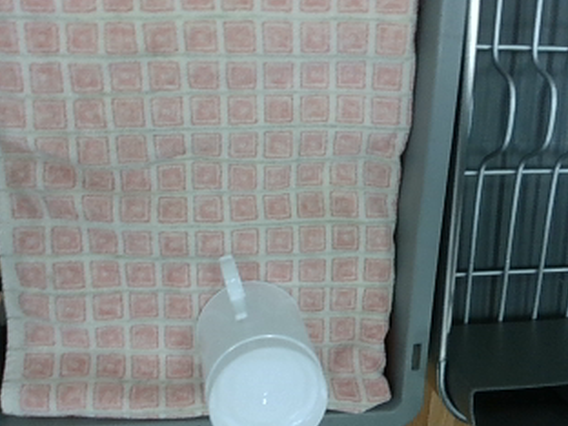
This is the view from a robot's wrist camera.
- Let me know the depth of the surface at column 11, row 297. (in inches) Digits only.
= 13.9
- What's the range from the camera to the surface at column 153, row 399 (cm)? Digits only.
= 36.2
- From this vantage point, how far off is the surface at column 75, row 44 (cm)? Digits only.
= 31.5
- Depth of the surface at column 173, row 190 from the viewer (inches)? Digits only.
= 13.8
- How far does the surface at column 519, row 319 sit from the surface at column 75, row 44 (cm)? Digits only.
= 39.8
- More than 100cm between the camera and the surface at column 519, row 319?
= No
